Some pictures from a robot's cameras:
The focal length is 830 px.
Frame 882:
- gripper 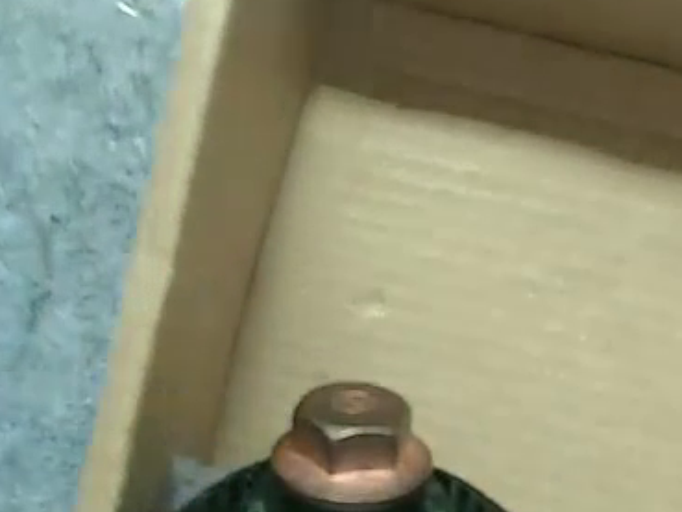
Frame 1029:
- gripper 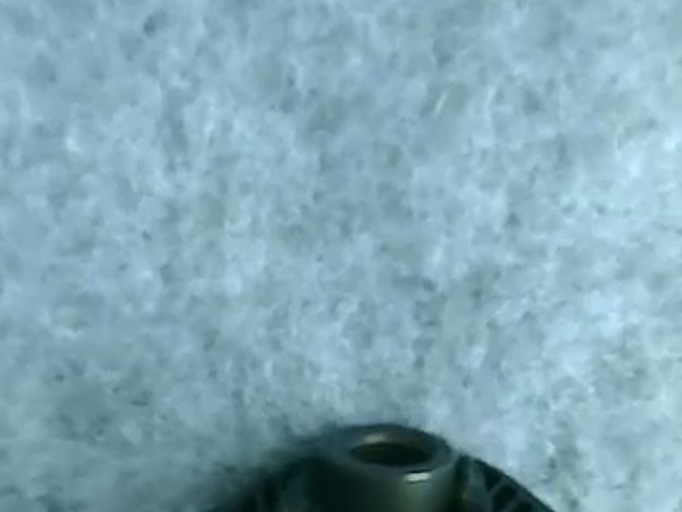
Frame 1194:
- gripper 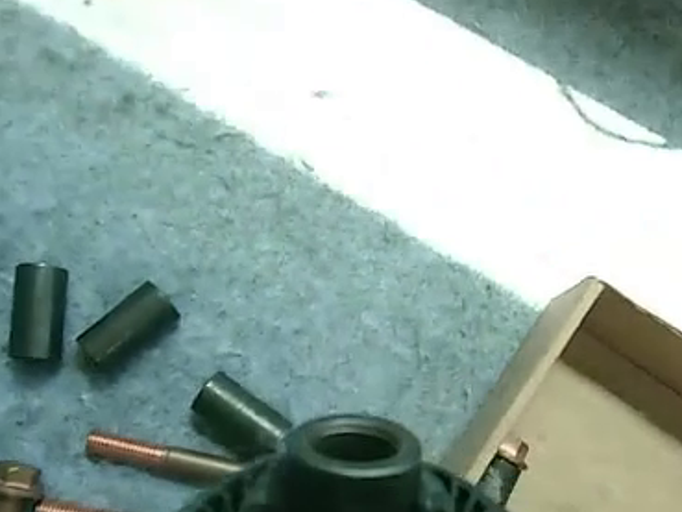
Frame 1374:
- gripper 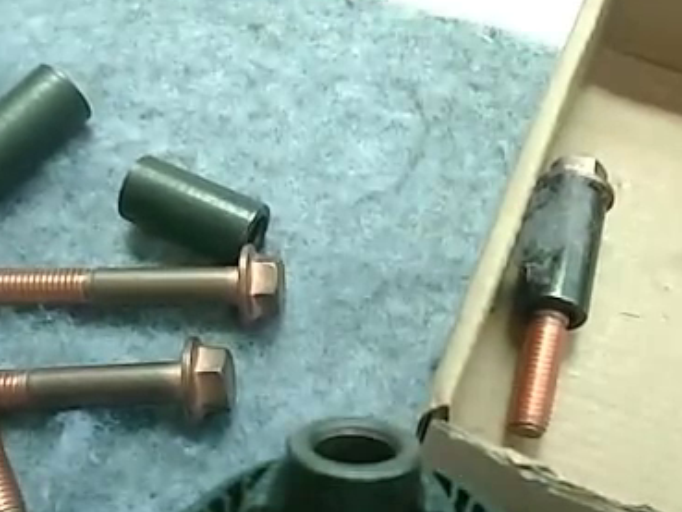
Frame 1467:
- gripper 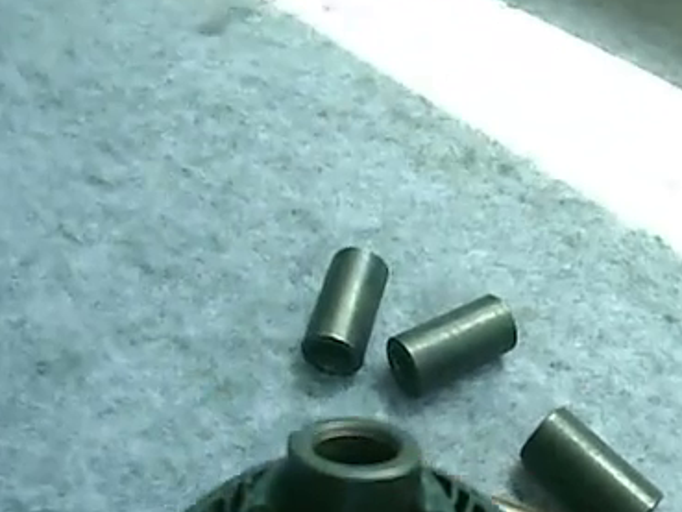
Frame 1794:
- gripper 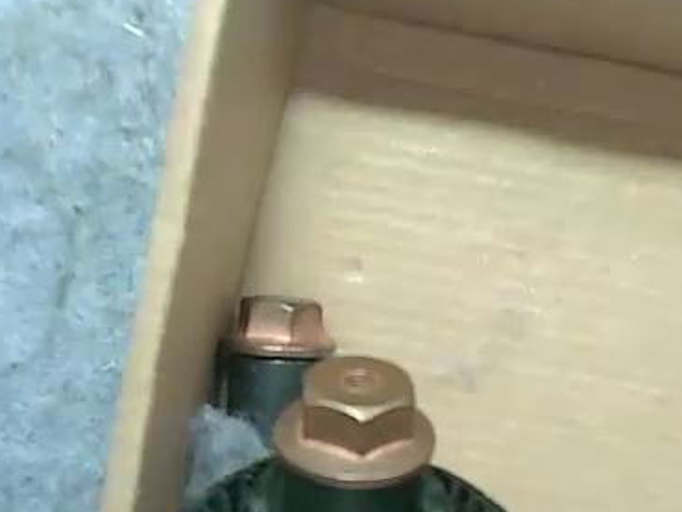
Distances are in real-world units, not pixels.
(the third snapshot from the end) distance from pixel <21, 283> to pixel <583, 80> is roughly 16.5 centimeters
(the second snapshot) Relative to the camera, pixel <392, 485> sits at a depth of 10.1 centimeters.
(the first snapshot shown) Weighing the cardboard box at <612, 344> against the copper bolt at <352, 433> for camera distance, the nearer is the copper bolt.
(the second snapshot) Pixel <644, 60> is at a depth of 10.9 centimeters.
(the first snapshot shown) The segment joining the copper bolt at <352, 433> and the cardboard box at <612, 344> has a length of 5.5 centimeters.
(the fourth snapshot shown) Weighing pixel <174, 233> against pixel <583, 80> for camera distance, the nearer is pixel <174, 233>.
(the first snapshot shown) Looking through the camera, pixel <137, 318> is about 8.8 centimeters away.
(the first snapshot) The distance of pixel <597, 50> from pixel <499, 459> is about 6.9 centimeters.
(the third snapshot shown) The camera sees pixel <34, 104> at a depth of 33.4 centimeters.
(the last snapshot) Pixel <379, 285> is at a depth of 16.1 centimeters.
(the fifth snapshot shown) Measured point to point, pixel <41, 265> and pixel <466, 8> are 21.3 centimeters apart.
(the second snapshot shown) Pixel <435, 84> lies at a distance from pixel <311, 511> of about 5.7 centimeters.
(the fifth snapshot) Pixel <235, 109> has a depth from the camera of 31.0 centimeters.
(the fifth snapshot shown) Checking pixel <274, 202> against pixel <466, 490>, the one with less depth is pixel <466, 490>.
